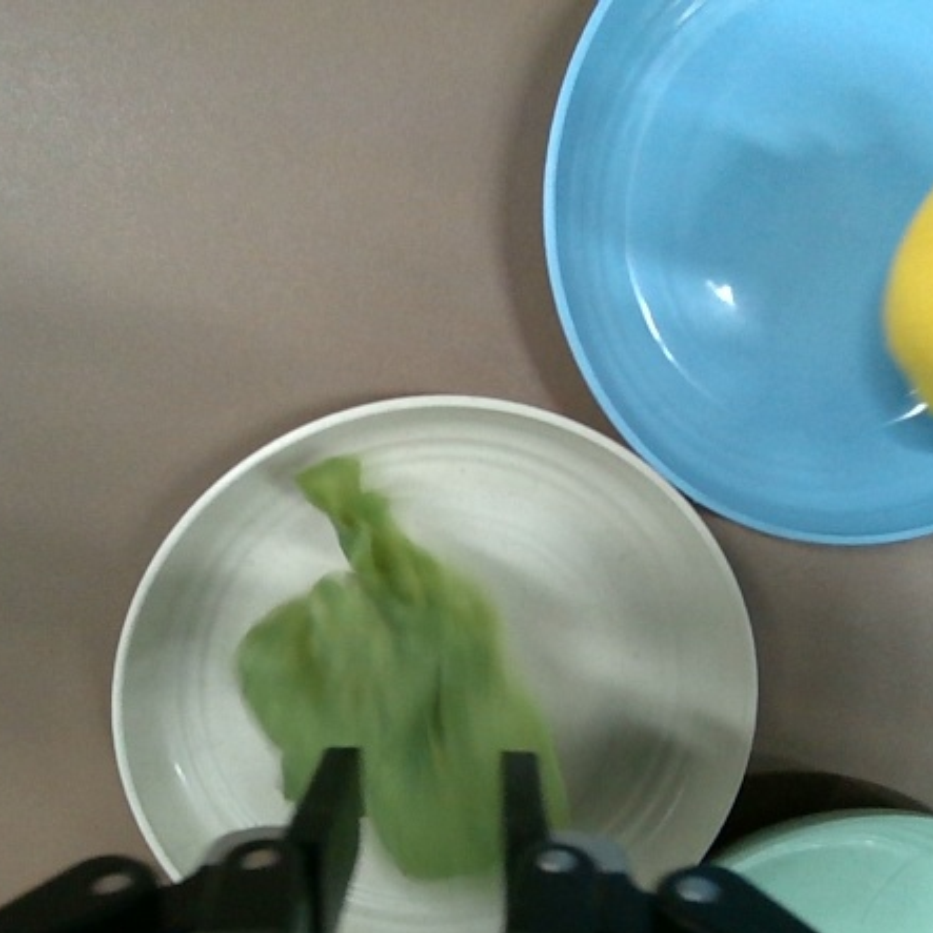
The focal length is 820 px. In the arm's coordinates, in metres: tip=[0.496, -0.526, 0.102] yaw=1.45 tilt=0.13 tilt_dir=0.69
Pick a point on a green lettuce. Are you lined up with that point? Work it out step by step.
Green lettuce: pixel (390, 706)
Spot straight below the gripper: (421, 683)
Error right in the picture ≈ -0.008 m
Error up in the picture ≈ -0.006 m
Picture right, in the arm's axes = (cos(yaw), sin(yaw)) = (cos(1.45), sin(1.45)) = (0.121, 0.993)
Picture up, in the arm's axes = (-sin(yaw), cos(yaw)) = (-0.993, 0.121)
Move = error right · picture right + error up · picture up = -0.008 · (0.121, 0.993) + (-0.006) · (-0.993, 0.121) = (0.005, -0.009) m
New position = tip + move = (0.496, -0.526) + (0.005, -0.009) = (0.501, -0.535) m
Length of the move = √(0.005² + (-0.009)²) = 0.010 m
Lined up (within 0.02 m)? 0.010 < 0.02, so yes
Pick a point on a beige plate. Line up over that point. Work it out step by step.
Beige plate: pixel (643, 611)
Spot straight below the gripper: (421, 683)
Error right in the picture ≈ 0.072 m
Error up in the picture ≈ 0.012 m
Picture right, in the arm's axes = (cos(yaw), sin(yaw)) = (cos(1.45), sin(1.45)) = (0.121, 0.993)
Picture up, in the arm's axes = (-sin(yaw), cos(yaw)) = (-0.993, 0.121)
Move = error right · picture right + error up · picture up = 0.072 · (0.121, 0.993) + 0.012 · (-0.993, 0.121) = (-0.003, 0.073) m
New position = tip + move = (0.496, -0.526) + (-0.003, 0.073) = (0.493, -0.453) m
Length of the move = √((-0.003)² + 0.073²) = 0.073 m
Lined up to begin with (within 0.02 m)? 0.073 ≥ 0.02, so no
